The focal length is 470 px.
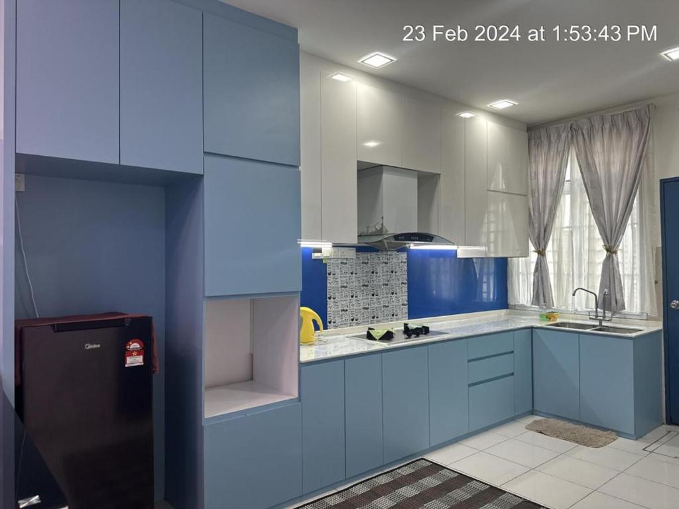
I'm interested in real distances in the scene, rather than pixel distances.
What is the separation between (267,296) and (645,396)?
3.27 meters

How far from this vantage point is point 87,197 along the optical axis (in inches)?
98.4

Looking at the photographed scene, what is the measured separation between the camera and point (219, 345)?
9.80 feet

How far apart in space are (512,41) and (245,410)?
8.99 feet

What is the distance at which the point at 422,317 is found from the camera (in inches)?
169

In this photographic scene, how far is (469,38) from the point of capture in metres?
2.94

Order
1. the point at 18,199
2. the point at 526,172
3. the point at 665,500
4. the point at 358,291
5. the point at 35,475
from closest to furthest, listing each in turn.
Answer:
the point at 35,475 < the point at 18,199 < the point at 665,500 < the point at 358,291 < the point at 526,172

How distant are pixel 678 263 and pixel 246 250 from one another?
3.68 meters

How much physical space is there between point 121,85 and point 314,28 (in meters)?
1.22

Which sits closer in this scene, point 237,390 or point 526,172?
point 237,390

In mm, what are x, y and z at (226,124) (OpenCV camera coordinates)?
(-590, -680, 2475)

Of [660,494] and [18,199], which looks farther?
[660,494]

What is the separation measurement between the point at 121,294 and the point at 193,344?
0.53 m

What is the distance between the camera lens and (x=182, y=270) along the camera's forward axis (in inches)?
102

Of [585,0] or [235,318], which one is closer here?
[585,0]

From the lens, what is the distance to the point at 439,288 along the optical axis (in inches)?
175

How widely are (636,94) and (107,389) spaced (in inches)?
177

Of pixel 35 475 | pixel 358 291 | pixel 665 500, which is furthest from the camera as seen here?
pixel 358 291

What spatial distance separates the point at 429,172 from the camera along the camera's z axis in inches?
154

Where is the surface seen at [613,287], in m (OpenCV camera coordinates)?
(2.46, 0.30, 4.27)

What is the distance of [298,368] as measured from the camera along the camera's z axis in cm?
273

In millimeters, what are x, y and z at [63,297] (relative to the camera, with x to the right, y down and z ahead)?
(-1406, 218, 2418)

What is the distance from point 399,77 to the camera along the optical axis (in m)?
3.59
